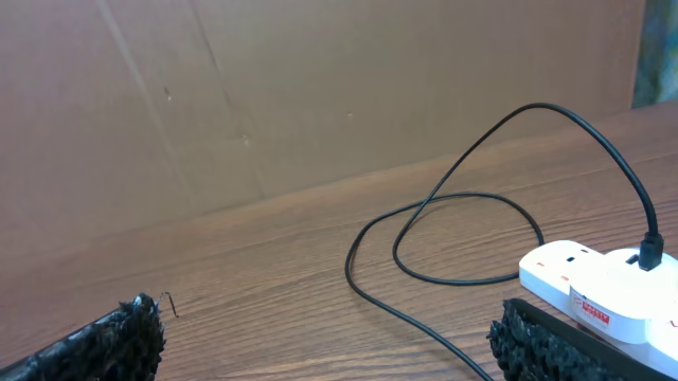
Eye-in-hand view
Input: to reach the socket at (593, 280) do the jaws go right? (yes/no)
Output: yes
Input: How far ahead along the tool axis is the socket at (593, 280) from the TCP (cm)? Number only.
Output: 12.2
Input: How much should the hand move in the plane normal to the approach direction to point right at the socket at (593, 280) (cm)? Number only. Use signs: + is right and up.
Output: [18.2, -8.8]
